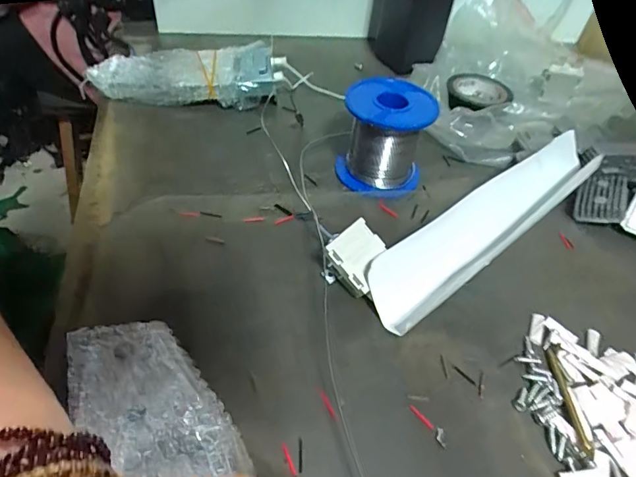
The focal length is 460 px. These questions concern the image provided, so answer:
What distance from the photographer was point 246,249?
295 mm

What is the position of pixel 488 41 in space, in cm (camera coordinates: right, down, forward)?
(20.5, -23.8, 55.1)

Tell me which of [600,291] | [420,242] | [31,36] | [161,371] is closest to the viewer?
[161,371]

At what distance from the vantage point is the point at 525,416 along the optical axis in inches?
9.33

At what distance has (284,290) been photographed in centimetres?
27.5

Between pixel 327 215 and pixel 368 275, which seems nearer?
pixel 368 275

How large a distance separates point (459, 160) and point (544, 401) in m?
0.213

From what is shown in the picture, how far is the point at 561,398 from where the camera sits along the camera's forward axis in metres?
0.243

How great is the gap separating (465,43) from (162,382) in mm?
510

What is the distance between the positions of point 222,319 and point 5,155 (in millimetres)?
1337

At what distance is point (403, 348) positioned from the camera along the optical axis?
10.07 inches

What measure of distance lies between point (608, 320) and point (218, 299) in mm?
243

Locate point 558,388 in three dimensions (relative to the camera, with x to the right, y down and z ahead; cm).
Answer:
(13.0, 8.1, 24.6)

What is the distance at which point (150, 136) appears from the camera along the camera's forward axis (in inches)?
13.96

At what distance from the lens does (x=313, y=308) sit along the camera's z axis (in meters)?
0.269

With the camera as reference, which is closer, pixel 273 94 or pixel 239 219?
pixel 239 219

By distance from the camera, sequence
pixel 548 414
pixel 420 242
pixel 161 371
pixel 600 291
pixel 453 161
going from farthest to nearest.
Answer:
1. pixel 453 161
2. pixel 600 291
3. pixel 420 242
4. pixel 548 414
5. pixel 161 371

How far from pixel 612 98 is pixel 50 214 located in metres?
1.287

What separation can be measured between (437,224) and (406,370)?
9.1 cm

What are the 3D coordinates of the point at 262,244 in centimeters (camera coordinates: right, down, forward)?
(-3.6, 0.4, 29.5)

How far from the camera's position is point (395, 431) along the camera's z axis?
8.91 inches

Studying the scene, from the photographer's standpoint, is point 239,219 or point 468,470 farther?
point 239,219

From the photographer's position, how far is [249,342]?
250 millimetres
